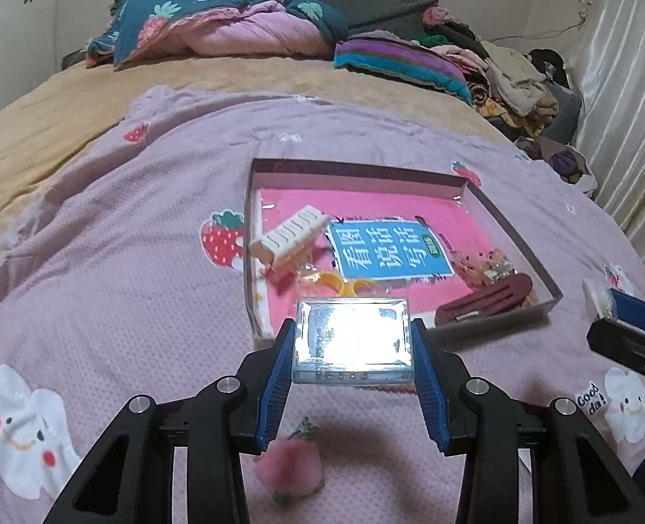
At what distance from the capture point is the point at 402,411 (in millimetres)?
191

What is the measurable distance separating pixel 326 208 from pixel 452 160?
0.32m

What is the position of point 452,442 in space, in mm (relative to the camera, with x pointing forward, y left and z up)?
(61, -31, -45)

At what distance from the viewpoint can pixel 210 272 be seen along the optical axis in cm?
25.0

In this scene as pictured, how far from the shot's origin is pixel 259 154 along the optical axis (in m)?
0.39

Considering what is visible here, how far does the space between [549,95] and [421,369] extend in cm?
213.1

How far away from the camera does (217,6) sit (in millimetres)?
816

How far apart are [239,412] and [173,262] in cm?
20.9

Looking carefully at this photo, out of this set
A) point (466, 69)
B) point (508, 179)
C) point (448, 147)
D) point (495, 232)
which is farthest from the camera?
point (466, 69)

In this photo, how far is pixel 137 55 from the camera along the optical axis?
0.82m

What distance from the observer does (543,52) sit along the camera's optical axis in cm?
134.4

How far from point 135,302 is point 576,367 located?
0.42 m

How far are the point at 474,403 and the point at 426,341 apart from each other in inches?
1.34

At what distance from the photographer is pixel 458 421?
0.07 metres

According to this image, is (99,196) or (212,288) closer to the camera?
(212,288)

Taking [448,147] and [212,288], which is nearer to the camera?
[212,288]

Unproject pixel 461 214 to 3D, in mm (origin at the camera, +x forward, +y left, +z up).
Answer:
(390, -191, 66)

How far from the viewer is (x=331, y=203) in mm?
350

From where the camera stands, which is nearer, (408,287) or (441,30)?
(408,287)

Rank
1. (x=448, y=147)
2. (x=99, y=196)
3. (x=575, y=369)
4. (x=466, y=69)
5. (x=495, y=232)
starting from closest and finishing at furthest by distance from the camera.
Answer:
1. (x=575, y=369)
2. (x=99, y=196)
3. (x=495, y=232)
4. (x=448, y=147)
5. (x=466, y=69)

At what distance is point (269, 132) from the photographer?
0.44 meters

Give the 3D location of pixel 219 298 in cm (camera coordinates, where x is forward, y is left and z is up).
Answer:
(23.4, 8.3, -2.9)

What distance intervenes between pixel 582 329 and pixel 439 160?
37.4 centimetres
